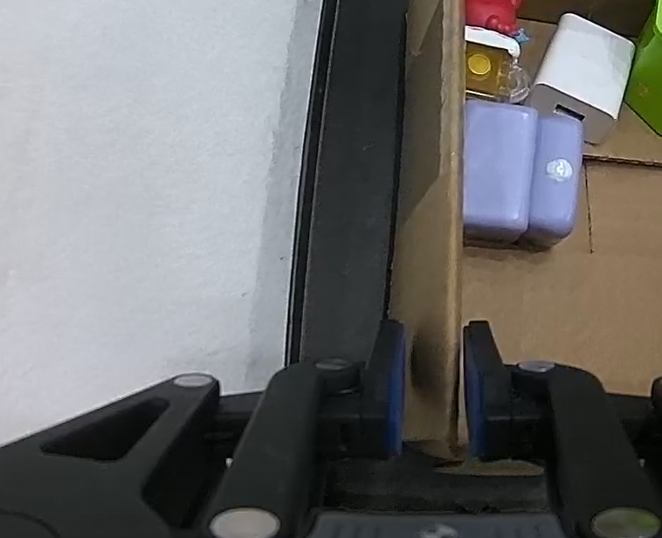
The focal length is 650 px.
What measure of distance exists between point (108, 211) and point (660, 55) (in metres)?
0.230

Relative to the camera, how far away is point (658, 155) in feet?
0.826

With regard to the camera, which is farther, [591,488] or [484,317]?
[484,317]

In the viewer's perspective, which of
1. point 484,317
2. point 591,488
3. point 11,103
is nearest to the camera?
point 591,488

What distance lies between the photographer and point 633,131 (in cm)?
25.5

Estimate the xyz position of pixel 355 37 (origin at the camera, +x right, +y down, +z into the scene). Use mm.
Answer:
(9, -101, 274)

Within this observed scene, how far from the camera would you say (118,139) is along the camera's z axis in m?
0.261

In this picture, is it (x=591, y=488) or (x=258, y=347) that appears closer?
(x=591, y=488)

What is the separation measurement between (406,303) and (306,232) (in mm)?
64

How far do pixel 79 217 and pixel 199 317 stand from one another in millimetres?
66

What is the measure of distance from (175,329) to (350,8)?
159 millimetres

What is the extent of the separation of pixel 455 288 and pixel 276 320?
11.0 cm

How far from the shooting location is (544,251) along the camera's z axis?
237 millimetres

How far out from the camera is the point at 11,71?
0.269 meters

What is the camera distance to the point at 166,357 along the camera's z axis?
0.242 m

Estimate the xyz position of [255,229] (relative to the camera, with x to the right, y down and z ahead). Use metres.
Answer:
(-0.030, -0.015, 0.254)

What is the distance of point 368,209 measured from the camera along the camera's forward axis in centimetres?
25.7

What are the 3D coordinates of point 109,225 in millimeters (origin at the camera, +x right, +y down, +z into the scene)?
(-90, -15, 253)

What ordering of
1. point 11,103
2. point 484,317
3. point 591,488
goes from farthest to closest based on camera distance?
point 11,103
point 484,317
point 591,488

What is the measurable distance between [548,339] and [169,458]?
0.185 m

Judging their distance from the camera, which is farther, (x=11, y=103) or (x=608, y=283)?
(x=11, y=103)

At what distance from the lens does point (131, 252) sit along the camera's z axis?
251 mm

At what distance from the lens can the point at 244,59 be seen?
27.1 centimetres
